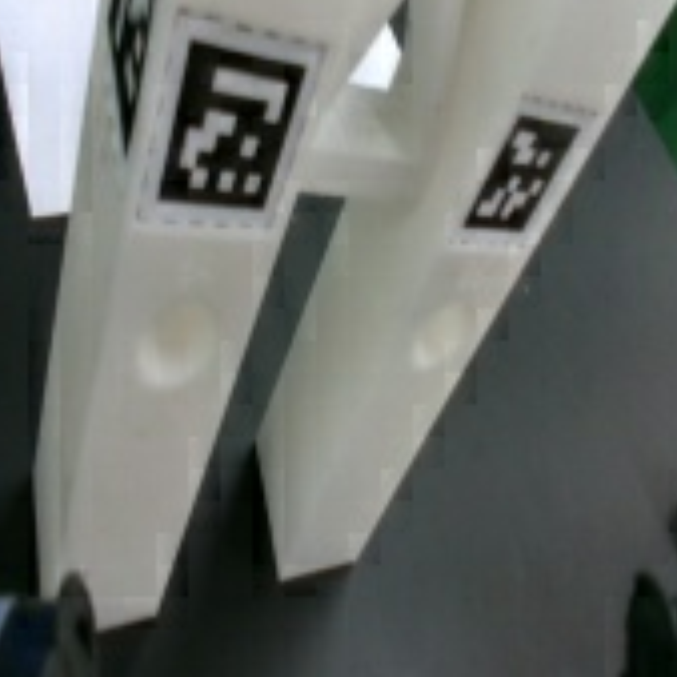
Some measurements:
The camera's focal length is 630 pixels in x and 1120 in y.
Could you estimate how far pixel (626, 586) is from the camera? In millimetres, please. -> Close to 284 millimetres.
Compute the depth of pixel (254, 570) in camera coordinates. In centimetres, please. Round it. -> Its depth is about 20 centimetres.
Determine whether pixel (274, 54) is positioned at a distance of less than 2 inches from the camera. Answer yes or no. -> No
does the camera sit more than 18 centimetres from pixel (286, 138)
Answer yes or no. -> No
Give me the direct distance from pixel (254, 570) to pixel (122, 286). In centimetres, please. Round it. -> They're about 10 centimetres apart.
